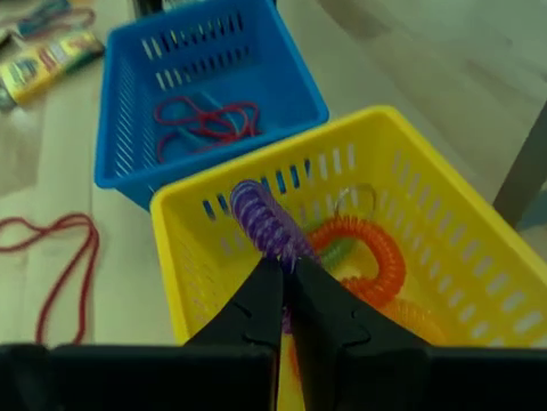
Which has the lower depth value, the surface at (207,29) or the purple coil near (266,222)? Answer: purple coil near (266,222)
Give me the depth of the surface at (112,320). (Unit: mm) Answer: 187
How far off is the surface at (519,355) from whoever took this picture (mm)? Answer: 36
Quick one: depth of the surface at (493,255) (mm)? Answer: 127
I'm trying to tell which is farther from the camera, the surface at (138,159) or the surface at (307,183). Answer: surface at (138,159)
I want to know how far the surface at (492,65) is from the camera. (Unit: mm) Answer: 254
